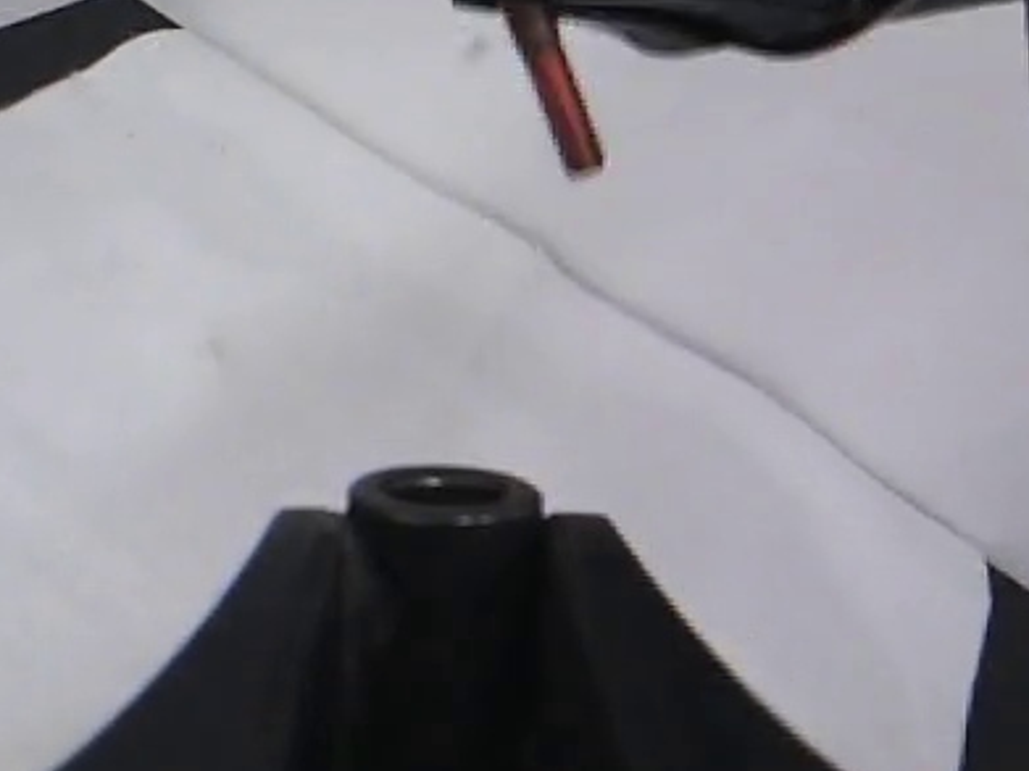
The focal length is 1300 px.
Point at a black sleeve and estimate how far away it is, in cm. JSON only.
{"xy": [443, 727], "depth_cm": 10.6}
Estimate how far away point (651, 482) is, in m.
0.661
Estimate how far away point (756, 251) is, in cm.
70.7
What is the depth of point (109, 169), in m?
0.678
